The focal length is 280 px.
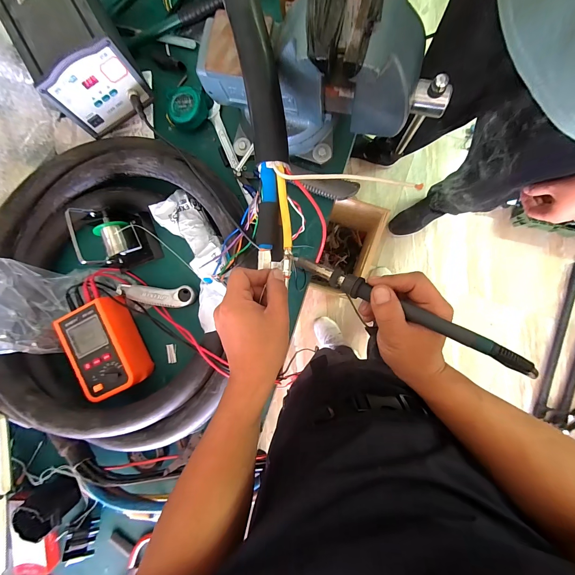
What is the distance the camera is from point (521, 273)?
121.8cm

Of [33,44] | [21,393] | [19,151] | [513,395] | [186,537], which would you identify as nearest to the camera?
[186,537]

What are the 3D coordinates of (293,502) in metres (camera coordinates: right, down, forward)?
(0.005, 0.181, 0.238)

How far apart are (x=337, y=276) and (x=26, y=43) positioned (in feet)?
1.817

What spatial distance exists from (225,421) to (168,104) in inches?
20.08

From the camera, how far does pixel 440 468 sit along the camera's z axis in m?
0.243

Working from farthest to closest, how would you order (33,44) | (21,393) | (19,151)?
1. (19,151)
2. (21,393)
3. (33,44)

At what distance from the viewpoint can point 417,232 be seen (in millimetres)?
1247

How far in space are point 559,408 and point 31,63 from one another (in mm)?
1910

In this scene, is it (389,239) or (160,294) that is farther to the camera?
(389,239)

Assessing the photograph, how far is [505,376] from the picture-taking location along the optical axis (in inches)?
49.16

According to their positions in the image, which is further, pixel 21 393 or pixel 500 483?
pixel 21 393

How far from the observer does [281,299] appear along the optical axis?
293 millimetres

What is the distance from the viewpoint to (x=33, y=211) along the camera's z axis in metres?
0.511

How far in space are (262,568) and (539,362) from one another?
148.5cm

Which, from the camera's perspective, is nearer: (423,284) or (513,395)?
(423,284)

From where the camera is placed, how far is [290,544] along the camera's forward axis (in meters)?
0.210

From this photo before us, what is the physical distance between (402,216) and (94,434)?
1333 millimetres

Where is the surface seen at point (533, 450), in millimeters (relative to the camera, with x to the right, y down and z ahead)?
(217, 144, 249)

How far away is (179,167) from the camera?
423mm

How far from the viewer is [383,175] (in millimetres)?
1261

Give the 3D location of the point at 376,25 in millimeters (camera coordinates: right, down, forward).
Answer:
(83, -243, 262)

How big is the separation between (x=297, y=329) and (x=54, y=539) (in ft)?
3.238
